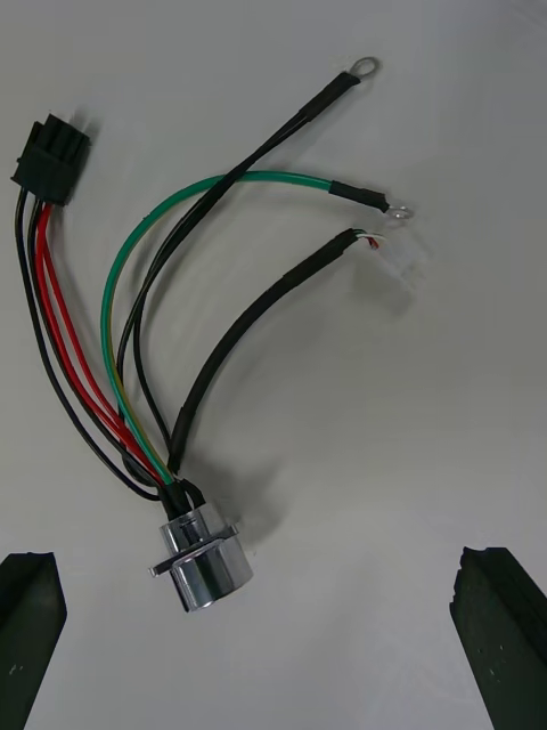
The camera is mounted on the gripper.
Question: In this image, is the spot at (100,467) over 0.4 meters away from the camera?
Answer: No

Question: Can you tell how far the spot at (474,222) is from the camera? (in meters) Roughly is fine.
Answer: ~0.14 meters

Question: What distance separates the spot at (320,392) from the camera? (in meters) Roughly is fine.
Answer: ~0.15 meters

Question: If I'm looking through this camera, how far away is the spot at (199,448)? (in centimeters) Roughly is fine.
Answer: ~16 centimeters

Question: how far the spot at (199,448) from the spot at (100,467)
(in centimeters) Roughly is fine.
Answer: ~4 centimeters

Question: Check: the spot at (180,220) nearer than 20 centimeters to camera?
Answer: Yes

